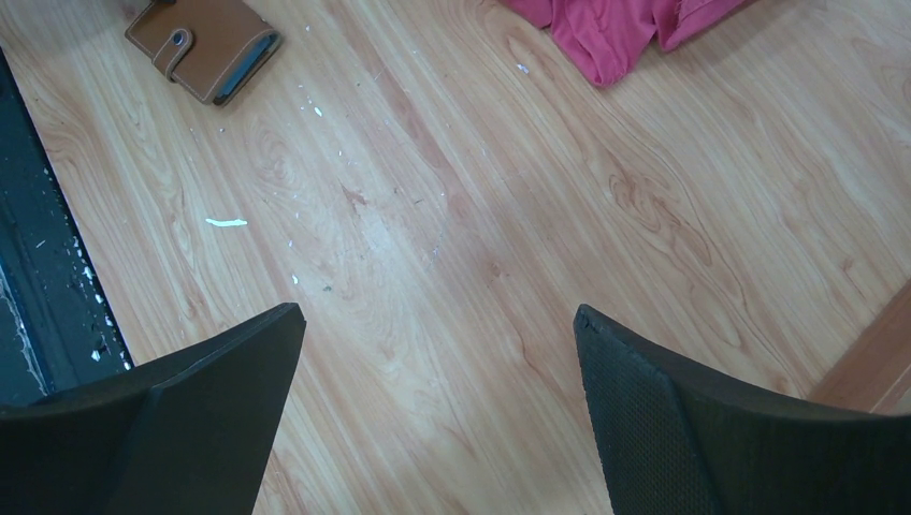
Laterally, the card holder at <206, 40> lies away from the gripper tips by 181 mm left.
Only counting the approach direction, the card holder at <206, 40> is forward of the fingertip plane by 267 mm.
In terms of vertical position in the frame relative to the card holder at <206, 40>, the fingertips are further down.
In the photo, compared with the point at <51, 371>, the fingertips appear higher.
